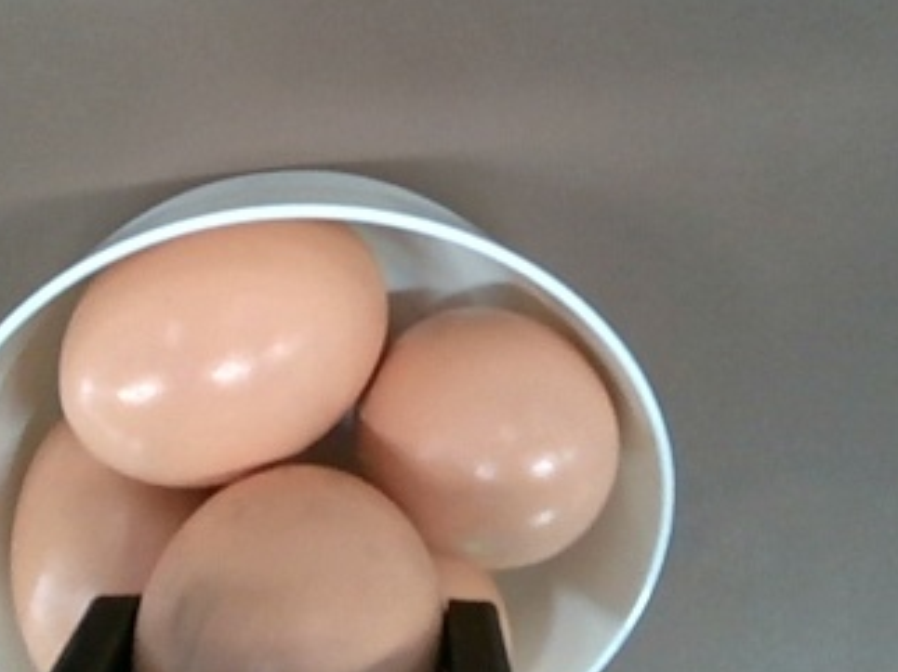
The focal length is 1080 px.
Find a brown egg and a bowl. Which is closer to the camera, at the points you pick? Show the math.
Brown egg: pixel (291, 617), depth ≈ 13.9 cm
Bowl: pixel (575, 603), depth ≈ 18.5 cm
Comparison: 13.9 < 18.5
Closer: brown egg
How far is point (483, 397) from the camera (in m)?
0.164
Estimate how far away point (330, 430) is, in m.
0.179
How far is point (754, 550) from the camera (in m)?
0.234
